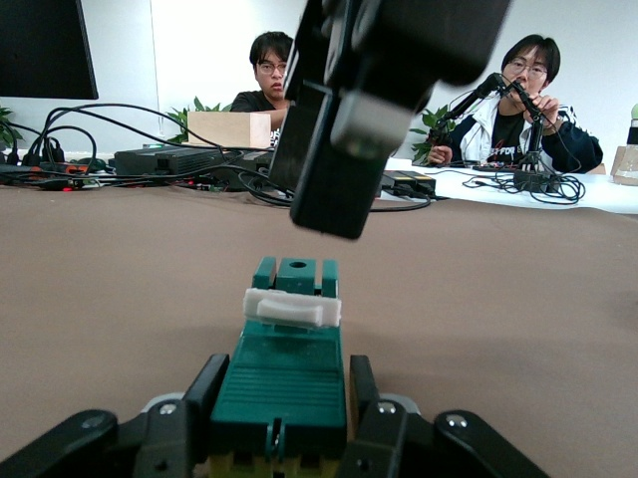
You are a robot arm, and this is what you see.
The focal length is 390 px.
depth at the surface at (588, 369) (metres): 0.20
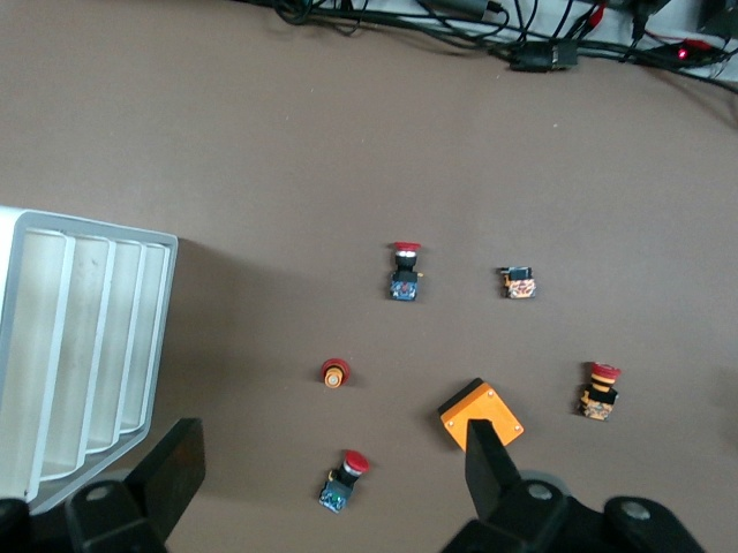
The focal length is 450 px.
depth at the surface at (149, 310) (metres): 0.58
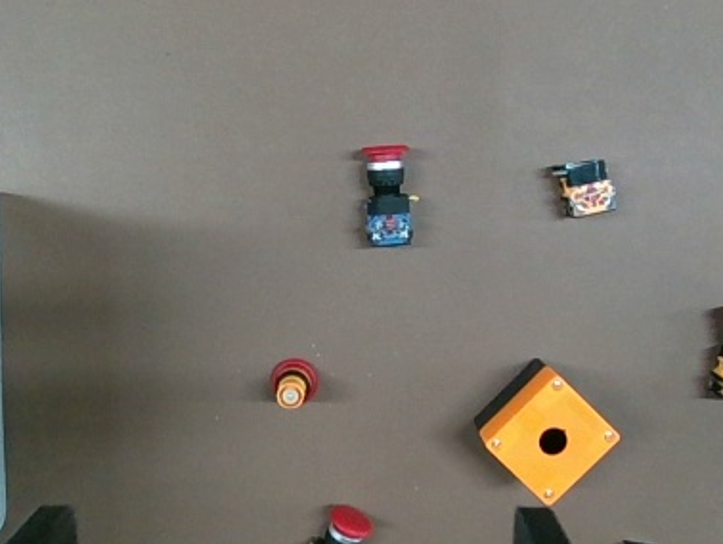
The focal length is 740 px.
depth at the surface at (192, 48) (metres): 0.59
